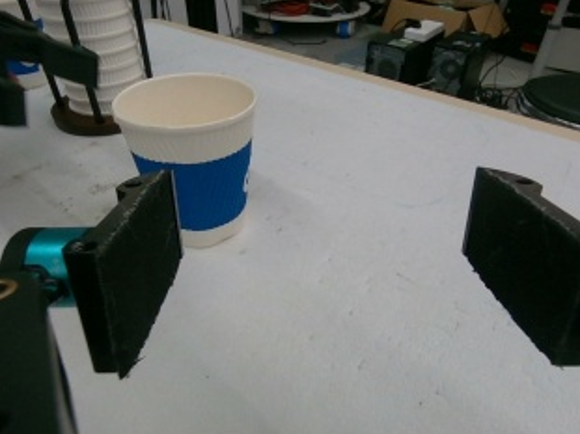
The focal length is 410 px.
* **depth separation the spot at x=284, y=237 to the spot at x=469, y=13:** 6.2 feet
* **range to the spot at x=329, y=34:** 9.8 feet
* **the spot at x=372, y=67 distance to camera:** 5.4 feet
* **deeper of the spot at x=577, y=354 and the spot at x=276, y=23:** the spot at x=276, y=23
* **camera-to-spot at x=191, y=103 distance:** 0.9 feet
